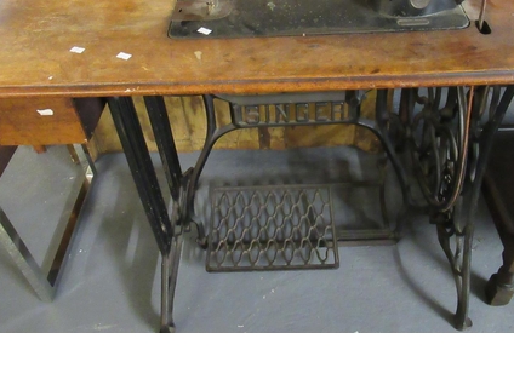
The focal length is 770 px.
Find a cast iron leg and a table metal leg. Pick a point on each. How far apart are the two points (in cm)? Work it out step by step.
Cast iron leg: pixel (473, 202), depth ≈ 121.0 cm
Table metal leg: pixel (153, 190), depth ≈ 124.1 cm
Offset in the image plane ≈ 50.5 cm
Depth offset = 124.1 - 121.0 = 3.1 cm
Straight-line distance = √(offset in the image plane² + depth offset²) = √(50.5² + 3.1²) = 50.6 cm
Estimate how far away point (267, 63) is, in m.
0.996
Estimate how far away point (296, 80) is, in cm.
97.4
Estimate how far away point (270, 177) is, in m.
1.517
